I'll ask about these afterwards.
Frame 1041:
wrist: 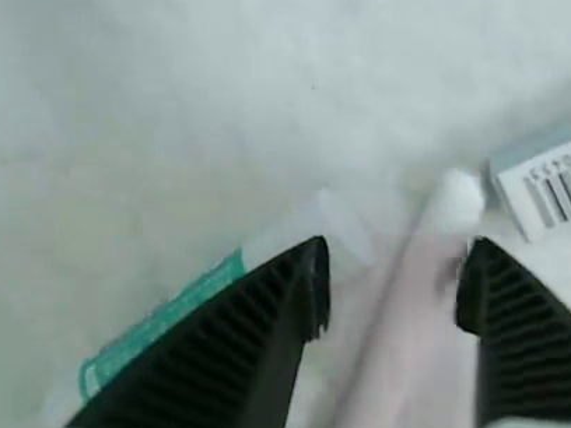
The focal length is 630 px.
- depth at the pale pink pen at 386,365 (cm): 15
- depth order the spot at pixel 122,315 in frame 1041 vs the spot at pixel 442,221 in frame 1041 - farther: spot at pixel 122,315 in frame 1041
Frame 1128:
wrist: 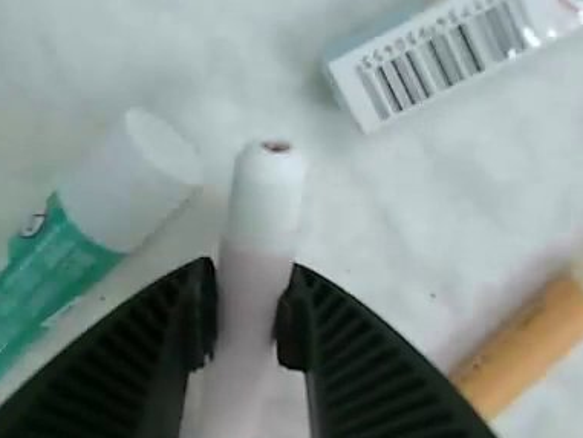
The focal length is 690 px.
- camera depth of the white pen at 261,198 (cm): 12
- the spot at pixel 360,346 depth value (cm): 11
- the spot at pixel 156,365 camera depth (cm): 11
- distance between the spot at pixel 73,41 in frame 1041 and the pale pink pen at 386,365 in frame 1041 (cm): 11
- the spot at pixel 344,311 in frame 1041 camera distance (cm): 15
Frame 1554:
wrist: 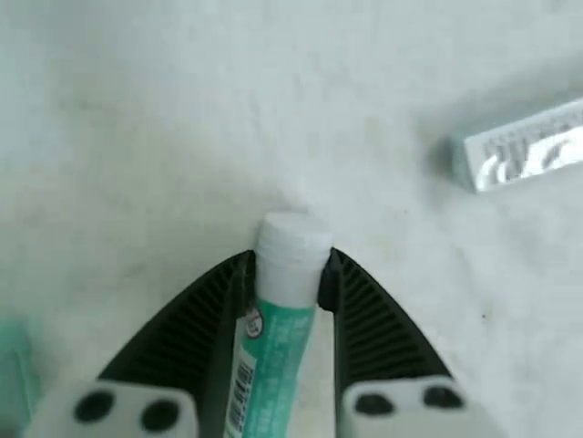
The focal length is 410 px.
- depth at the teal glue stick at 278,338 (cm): 13
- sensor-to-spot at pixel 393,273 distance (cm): 14
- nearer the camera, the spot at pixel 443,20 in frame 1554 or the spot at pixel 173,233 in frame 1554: spot at pixel 443,20 in frame 1554
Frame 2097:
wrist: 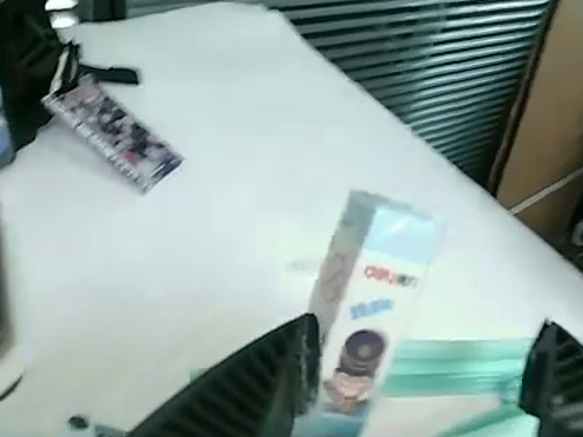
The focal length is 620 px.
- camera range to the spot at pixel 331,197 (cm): 51
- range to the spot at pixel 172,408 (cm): 10
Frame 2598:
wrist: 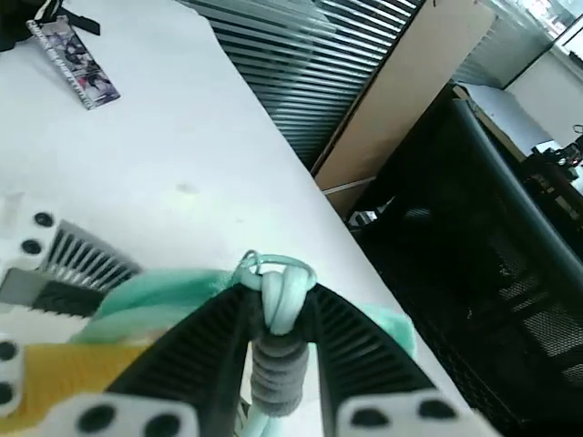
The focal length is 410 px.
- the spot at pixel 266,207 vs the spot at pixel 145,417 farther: spot at pixel 266,207
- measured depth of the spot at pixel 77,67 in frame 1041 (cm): 15
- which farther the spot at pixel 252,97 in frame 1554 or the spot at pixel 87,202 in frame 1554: spot at pixel 87,202 in frame 1554
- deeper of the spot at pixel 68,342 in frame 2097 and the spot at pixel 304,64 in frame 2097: spot at pixel 304,64 in frame 2097
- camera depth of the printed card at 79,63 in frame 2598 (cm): 44
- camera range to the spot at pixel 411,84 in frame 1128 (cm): 13
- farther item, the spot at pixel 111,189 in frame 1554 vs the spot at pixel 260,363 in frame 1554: spot at pixel 111,189 in frame 1554
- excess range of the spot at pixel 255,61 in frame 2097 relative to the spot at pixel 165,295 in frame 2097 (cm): 23
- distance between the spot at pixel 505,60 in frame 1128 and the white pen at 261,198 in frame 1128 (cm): 5
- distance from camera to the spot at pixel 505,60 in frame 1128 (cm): 13
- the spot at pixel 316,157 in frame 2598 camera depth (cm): 128
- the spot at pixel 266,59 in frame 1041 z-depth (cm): 14
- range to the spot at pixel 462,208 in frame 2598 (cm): 54
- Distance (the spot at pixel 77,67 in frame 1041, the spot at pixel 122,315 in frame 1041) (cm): 6
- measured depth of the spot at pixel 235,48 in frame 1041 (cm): 14
